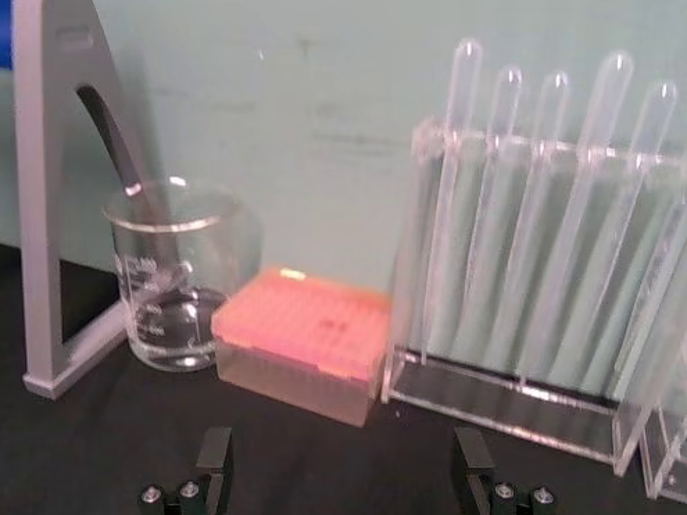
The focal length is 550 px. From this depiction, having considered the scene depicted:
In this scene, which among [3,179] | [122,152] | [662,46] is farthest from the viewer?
[3,179]

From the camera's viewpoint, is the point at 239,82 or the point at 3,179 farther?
the point at 3,179

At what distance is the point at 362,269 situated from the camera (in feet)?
1.37

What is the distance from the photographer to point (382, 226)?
39.8 centimetres

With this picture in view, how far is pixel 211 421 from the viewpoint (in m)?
0.35

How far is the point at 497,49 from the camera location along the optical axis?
1.056 ft

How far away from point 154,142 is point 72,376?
0.19 meters

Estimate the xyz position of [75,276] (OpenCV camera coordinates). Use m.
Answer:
(-0.251, 0.018, 0.499)

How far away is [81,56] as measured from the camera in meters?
0.33

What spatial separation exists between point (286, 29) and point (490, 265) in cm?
20.8

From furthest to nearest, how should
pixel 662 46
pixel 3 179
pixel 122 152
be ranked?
pixel 3 179 → pixel 122 152 → pixel 662 46

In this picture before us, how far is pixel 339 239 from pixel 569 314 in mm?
169

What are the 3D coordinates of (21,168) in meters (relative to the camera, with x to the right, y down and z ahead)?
(-0.194, -0.054, 0.319)

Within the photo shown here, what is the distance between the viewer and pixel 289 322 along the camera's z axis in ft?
1.19

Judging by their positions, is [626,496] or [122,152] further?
[122,152]

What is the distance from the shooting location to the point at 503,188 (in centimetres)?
35.2

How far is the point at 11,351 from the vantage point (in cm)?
39.6

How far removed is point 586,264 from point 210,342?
258 mm

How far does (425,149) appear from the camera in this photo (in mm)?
302

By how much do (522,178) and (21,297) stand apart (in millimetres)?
419

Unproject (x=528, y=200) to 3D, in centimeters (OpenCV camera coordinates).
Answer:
(11.5, -3.6, 34.9)

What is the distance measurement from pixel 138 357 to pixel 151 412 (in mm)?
59

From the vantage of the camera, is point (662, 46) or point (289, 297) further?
point (289, 297)
